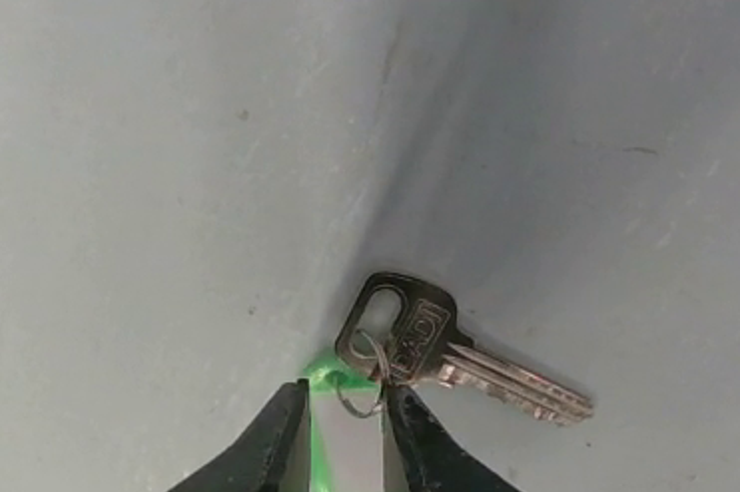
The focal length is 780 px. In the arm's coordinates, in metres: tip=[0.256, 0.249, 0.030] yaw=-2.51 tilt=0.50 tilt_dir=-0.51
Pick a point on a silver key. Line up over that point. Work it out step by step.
Silver key: at (425, 345)
Going straight down, the gripper lands at: (361, 360)
Offset right in the picture ≈ 0.014 m
Offset up in the picture ≈ 0.005 m
Picture right, in the arm's axes = (cos(yaw), sin(yaw)) = (cos(-2.51), sin(-2.51)) = (-0.807, -0.590)
Picture up, in the arm's axes = (-sin(yaw), cos(yaw)) = (0.590, -0.807)
Move = offset right × picture right + offset up × picture up = 0.014 × (-0.807, -0.590) + 0.005 × (0.590, -0.807) = (-0.008, -0.012) m
New position = tip + move = (0.256, 0.249) + (-0.008, -0.012) = (0.248, 0.237) m
Length of the move = √((-0.008)² + (-0.012)²) = 0.014 m
Lined up before the move (within 0.02 m)? 0.014 < 0.02, so yes
